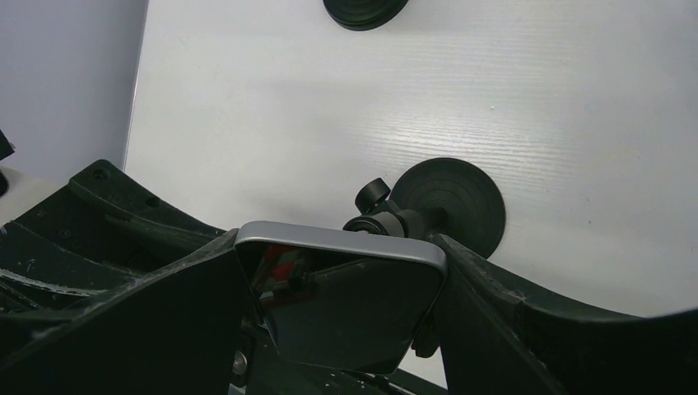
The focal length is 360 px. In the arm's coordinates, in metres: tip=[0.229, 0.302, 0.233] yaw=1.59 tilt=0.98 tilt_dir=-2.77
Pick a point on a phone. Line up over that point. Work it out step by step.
Phone: pixel (345, 285)
Spot straight below the gripper: (340, 239)
Offset right in the picture ≈ 0.016 m
Offset up in the picture ≈ -0.012 m
Picture right, in the arm's axes = (cos(yaw), sin(yaw)) = (cos(1.59), sin(1.59)) = (-0.019, 1.000)
Picture up, in the arm's axes = (-sin(yaw), cos(yaw)) = (-1.000, -0.019)
Move = offset right × picture right + offset up × picture up = 0.016 × (-0.019, 1.000) + (-0.012) × (-1.000, -0.019) = (0.012, 0.016) m
New position = tip + move = (0.229, 0.302) + (0.012, 0.016) = (0.241, 0.318) m
Length of the move = √(0.012² + 0.016²) = 0.02000 m
Lined up before the move (within 0.02 m)? 0.02000 ≥ 0.02, so no
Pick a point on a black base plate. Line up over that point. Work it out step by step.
Black base plate: pixel (444, 184)
Spot straight below the gripper: (340, 239)
Offset right in the picture ≈ 0.000 m
Offset up in the picture ≈ 0.035 m
Picture right, in the arm's axes = (cos(yaw), sin(yaw)) = (cos(1.59), sin(1.59)) = (-0.019, 1.000)
Picture up, in the arm's axes = (-sin(yaw), cos(yaw)) = (-1.000, -0.019)
Move = offset right × picture right + offset up × picture up = 0.000 × (-0.019, 1.000) + 0.035 × (-1.000, -0.019) = (-0.035, -0.001) m
New position = tip + move = (0.229, 0.302) + (-0.035, -0.001) = (0.194, 0.301) m
Length of the move = √((-0.035)² + (-0.001)²) = 0.035 m
Lined up before the move (within 0.02 m)? 0.035 ≥ 0.02, so no
